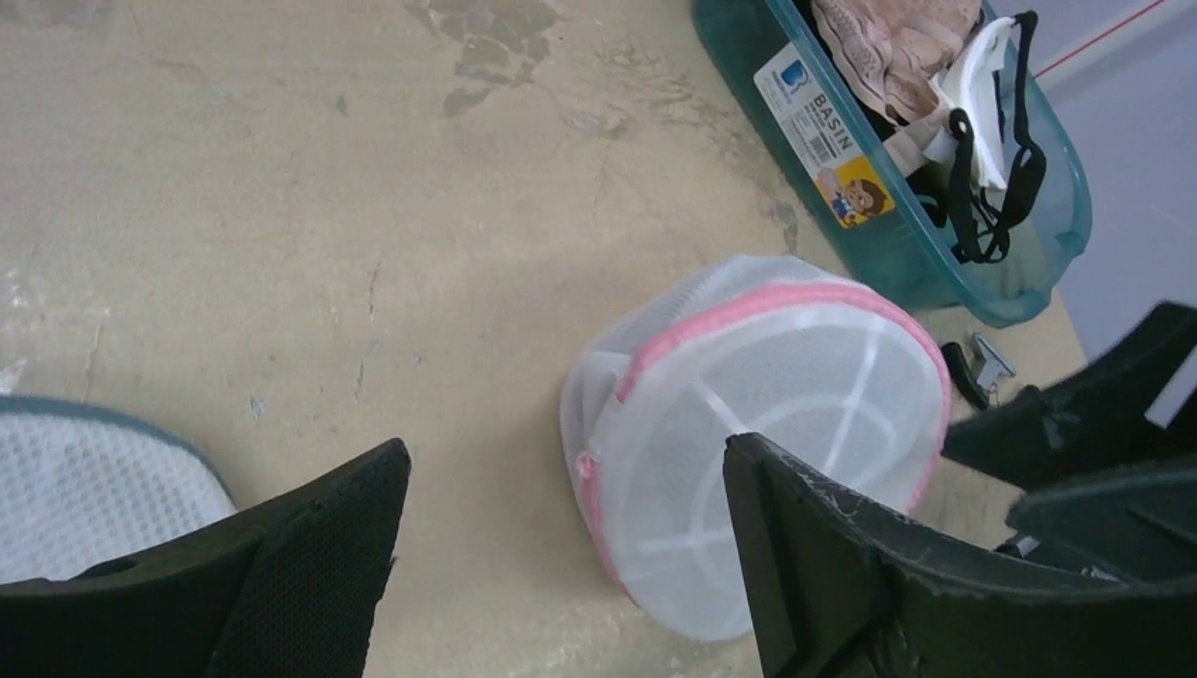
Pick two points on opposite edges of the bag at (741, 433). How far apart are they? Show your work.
Physical size ≈ 14.6 cm
Edges: (594, 544), (904, 311)
Size in pixels = √((904 − 594)² + (544 − 311)²) = 388 px
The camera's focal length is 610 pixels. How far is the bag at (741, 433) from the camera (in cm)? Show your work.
Depth = focal length × physical size ÷ size in pixels = 610 × 14.6 ÷ 388 = 23.0 cm
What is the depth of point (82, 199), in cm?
24.4
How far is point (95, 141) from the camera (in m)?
0.251
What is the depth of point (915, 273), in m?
0.413
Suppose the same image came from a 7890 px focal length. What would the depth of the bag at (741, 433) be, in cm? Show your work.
Depth = focal length × physical size ÷ size in pixels = 7890 × 14.6 ÷ 388 = 296.9 cm
